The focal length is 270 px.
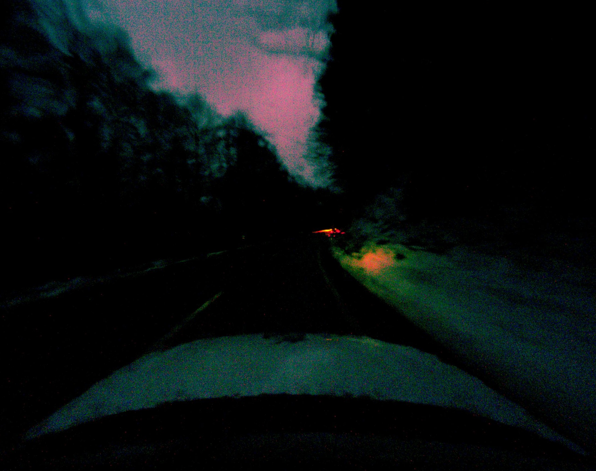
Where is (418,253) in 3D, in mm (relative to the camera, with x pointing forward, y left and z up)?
(9734, -4190, -598)

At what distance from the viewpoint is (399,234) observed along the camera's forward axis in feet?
32.4

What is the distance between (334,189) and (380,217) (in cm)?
2064

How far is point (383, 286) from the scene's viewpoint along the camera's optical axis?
6.95m

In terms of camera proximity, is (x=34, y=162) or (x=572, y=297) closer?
(x=572, y=297)

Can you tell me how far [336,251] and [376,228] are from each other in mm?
5264

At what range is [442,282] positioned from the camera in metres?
6.53

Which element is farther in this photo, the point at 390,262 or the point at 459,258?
the point at 390,262

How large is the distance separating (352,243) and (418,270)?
514cm

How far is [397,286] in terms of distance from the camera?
6.96 m

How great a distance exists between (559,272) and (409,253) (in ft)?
15.4

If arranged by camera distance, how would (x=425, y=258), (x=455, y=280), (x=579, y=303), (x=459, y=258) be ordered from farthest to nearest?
(x=425, y=258) > (x=459, y=258) > (x=455, y=280) > (x=579, y=303)

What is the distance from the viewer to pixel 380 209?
1285 cm

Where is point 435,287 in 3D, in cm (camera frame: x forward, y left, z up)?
(631, -306, -115)

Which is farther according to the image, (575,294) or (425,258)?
(425,258)

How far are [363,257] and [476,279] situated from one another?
474cm

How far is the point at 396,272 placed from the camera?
8.57 metres

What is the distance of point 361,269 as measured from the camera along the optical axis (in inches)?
383

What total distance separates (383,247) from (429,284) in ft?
12.9

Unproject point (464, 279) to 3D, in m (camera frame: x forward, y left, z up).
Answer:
(6.42, -3.76, -0.98)

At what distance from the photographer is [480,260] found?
735 cm

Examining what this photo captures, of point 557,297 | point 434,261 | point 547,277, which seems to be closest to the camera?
point 557,297

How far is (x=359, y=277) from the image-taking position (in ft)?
26.5
